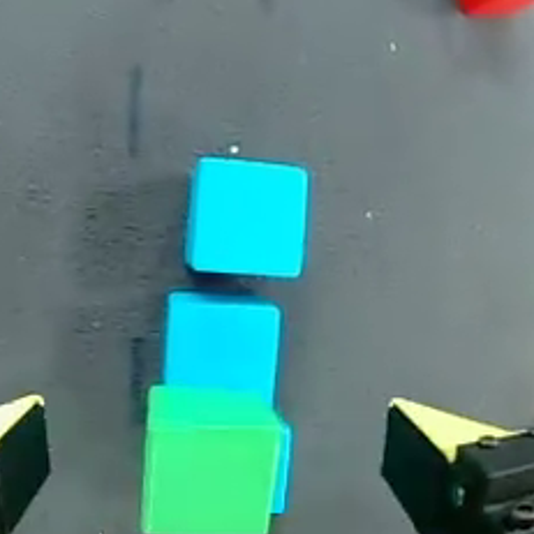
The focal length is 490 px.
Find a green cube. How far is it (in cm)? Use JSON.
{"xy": [213, 458], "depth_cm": 9.9}
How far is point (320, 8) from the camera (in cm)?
16.6
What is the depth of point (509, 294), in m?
0.172
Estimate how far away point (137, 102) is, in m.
0.157
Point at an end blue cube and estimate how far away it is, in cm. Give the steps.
Position in the image: (223, 345)
Endpoints: (164, 339), (279, 352)
Size in the image = √((279 - 164)² + (352 - 339)²) = 116 px
True size ≈ 3.1 cm
Depth = focal length · true size / size in the image = 490 · 3.1 / 116 = 13.1 cm
